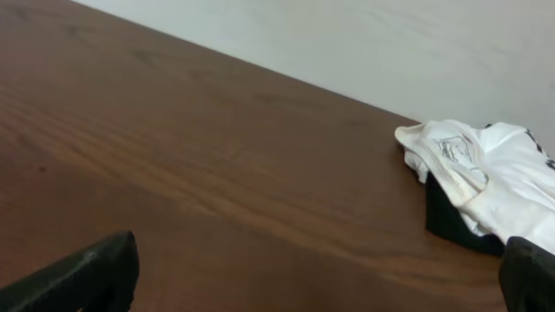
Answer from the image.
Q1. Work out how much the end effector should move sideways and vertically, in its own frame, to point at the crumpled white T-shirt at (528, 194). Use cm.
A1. You'd move 22.3 centimetres right and 15.6 centimetres down.

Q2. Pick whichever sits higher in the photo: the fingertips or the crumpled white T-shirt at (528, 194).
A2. In the photo, the crumpled white T-shirt at (528, 194) appears higher than the fingertips.

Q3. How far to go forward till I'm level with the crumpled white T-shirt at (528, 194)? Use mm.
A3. About 261 millimetres along the axis.

